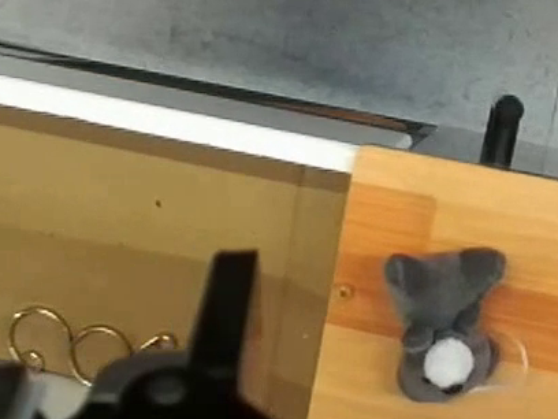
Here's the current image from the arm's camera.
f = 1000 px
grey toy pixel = column 442, row 304
